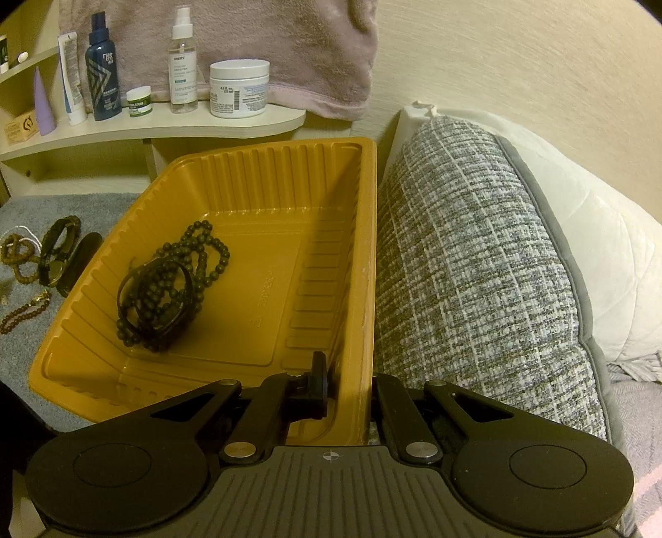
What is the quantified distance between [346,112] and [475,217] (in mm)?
221

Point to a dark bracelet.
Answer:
(155, 298)

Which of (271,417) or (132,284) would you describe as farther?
(132,284)

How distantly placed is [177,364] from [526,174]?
278 millimetres

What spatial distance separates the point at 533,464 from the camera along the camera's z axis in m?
0.044

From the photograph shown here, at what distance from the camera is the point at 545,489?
0.036 m

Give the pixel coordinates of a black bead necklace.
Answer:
(195,256)

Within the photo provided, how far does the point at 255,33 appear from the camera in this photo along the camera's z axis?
0.241m

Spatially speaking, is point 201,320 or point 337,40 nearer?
point 201,320

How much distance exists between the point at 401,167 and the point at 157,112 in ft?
0.923

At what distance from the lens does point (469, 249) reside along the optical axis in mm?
169

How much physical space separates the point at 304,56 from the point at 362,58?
6.2 centimetres

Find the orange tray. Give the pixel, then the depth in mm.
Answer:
(265, 165), 271 mm

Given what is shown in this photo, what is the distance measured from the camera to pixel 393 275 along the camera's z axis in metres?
0.210

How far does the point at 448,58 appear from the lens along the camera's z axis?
11.22 inches

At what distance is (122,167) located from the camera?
36.3cm

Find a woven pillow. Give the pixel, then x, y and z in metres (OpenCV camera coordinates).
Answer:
(476, 265), at (0.083, -0.012, 0.164)

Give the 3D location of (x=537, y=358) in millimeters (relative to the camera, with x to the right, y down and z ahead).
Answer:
(105, 37, 129)

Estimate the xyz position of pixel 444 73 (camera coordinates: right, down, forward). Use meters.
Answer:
(0.141, -0.265, 0.300)

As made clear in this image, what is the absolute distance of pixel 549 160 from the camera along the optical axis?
24.2cm

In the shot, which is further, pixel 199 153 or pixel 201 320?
pixel 199 153
